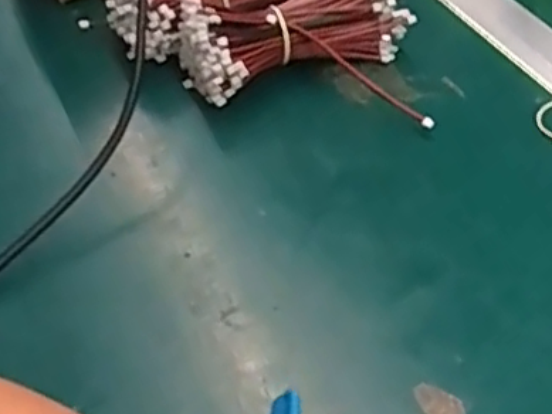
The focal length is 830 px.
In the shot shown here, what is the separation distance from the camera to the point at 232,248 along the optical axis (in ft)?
1.255

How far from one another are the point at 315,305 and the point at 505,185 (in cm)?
11.9

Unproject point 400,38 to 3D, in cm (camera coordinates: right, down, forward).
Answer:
(7.1, -9.6, 46.9)

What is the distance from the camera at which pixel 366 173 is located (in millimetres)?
410

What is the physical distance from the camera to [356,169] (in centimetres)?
41.2

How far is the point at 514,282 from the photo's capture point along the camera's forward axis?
361 millimetres

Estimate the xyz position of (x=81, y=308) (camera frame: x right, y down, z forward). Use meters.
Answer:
(-0.084, 0.044, 0.373)

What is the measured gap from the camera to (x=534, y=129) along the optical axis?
0.428 m

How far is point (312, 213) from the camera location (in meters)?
0.394

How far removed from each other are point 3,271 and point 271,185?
128 millimetres

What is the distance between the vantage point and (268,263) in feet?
1.223

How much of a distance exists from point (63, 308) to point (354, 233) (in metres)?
0.132

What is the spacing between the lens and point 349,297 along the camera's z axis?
0.358 m

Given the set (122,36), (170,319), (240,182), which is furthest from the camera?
(122,36)

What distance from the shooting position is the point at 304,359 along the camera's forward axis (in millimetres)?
339

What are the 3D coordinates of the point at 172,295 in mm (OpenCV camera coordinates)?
(-44, 38, 367)

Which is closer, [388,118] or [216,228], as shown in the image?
[216,228]

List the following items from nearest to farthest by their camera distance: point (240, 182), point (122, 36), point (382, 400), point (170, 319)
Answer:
point (382, 400), point (170, 319), point (240, 182), point (122, 36)

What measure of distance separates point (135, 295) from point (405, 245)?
121 millimetres

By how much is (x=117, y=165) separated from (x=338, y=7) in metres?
0.149

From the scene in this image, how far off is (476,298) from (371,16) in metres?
0.181

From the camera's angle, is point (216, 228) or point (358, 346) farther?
point (216, 228)

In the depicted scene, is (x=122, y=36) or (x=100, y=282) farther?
(x=122, y=36)
